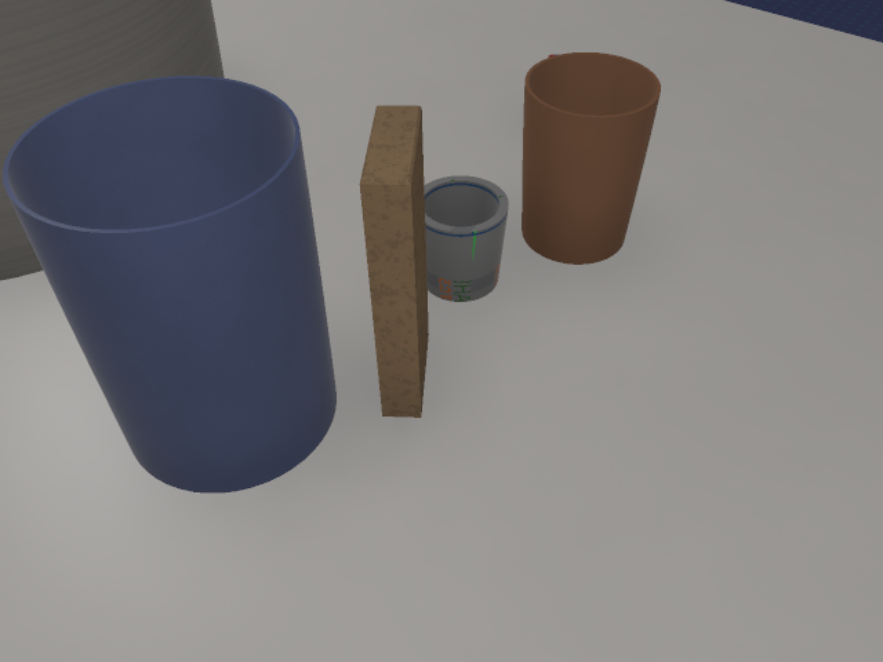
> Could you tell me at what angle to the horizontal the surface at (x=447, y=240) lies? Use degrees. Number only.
86
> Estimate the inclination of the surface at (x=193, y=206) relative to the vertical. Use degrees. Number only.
1
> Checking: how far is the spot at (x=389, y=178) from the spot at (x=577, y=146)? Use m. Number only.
0.118
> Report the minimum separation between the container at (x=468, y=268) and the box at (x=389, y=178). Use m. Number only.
0.021
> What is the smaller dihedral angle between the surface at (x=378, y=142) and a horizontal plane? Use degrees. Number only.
1
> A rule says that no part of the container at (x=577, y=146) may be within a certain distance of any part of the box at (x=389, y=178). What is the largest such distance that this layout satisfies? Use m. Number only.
0.070
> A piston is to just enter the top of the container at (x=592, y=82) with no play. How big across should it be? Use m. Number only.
0.052
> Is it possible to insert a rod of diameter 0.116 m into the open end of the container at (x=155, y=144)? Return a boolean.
False
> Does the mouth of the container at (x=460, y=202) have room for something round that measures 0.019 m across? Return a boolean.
True
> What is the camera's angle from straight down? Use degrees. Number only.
45
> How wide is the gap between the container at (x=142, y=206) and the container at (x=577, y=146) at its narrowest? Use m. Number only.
0.111
